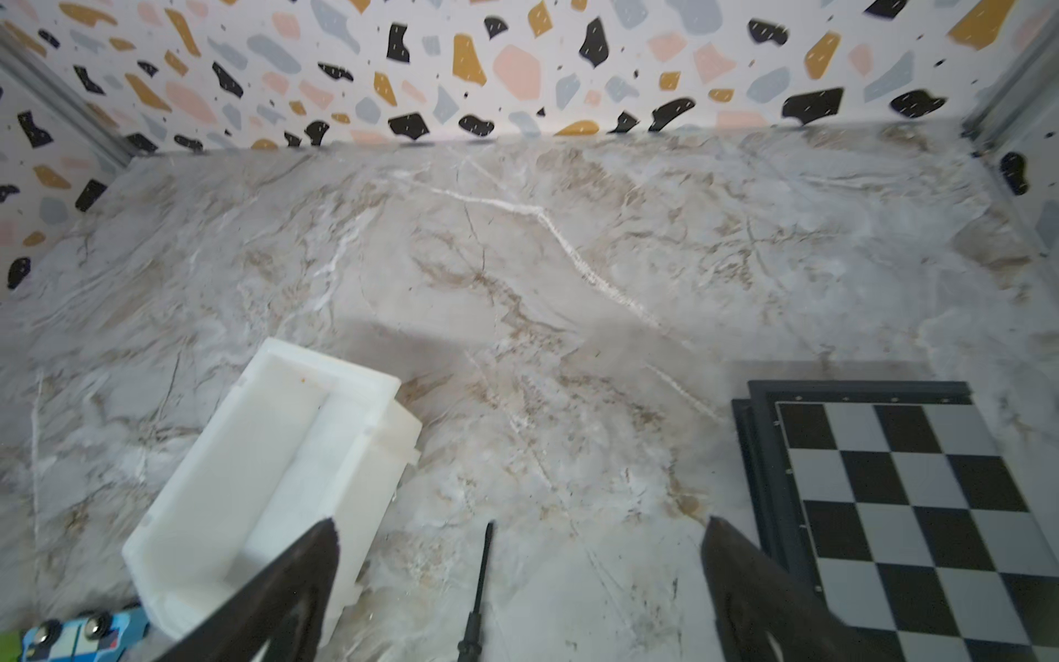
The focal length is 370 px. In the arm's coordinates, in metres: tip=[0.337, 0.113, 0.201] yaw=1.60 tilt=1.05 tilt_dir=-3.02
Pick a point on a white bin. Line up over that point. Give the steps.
White bin: pixel (303, 449)
Spot straight below the gripper: (570, 573)
Error right in the image ≈ -0.221 m
Error up in the image ≈ 0.083 m
Image right, in the arm's axes = (cos(yaw), sin(yaw)) = (cos(1.60), sin(1.60)) = (-0.029, 1.000)
Image up, in the arm's axes = (-sin(yaw), cos(yaw)) = (-1.000, -0.029)
Move = error right * image right + error up * image up = -0.221 * (-0.029, 1.000) + 0.083 * (-1.000, -0.029) = (-0.077, -0.223) m
Goal = tip + move = (0.337, 0.113) + (-0.077, -0.223) = (0.260, -0.110) m
Distance to move = sqrt((-0.077)^2 + (-0.223)^2) = 0.236 m
Lined up already (within 0.02 m)? 0.236 >= 0.02, so no
